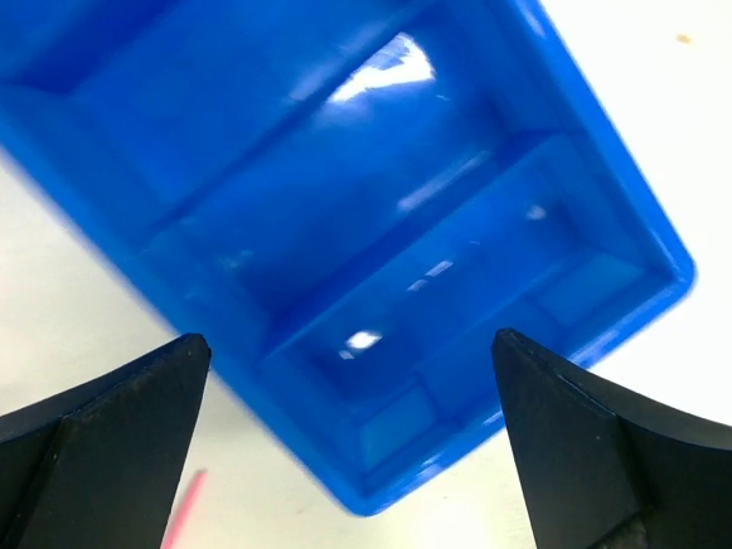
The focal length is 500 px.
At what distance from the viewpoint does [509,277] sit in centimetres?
29.7

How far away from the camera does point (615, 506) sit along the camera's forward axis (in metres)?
0.08

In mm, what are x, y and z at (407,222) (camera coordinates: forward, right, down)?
(283, 24, -30)

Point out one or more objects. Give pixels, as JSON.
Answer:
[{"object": "tray", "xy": [213, 336]}]

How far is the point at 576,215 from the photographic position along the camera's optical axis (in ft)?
0.90

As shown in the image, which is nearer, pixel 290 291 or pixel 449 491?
pixel 290 291

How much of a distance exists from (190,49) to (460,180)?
0.16 metres

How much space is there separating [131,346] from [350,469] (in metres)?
0.15

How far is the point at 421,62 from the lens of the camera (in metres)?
0.26

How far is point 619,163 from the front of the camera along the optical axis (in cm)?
20.4

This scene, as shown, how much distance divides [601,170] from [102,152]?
0.763 ft

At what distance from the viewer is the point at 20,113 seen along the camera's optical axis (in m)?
0.19

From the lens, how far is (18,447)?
0.229 feet

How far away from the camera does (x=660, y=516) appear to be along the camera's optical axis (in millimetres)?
64

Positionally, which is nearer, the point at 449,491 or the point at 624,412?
the point at 624,412

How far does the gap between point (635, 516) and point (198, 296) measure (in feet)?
0.64

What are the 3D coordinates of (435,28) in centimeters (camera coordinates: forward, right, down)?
(25.7, 3.6, -12.8)

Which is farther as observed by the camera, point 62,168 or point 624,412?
point 62,168
